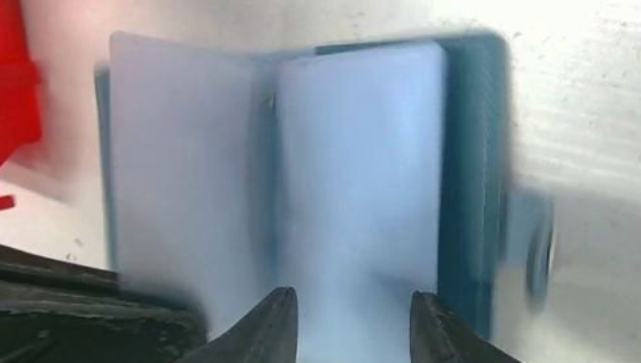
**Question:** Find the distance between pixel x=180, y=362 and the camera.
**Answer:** 0.094 m

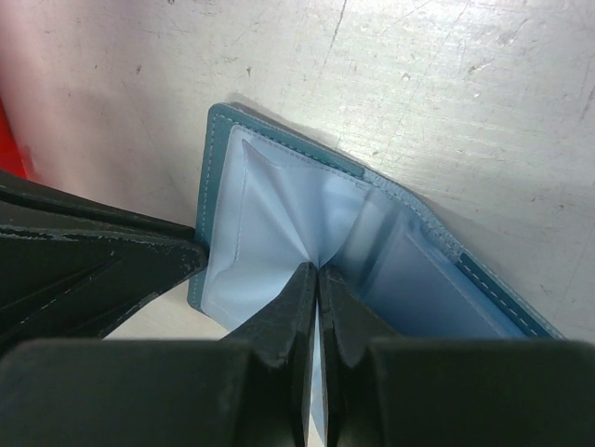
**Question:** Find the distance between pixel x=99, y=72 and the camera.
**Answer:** 0.176 m

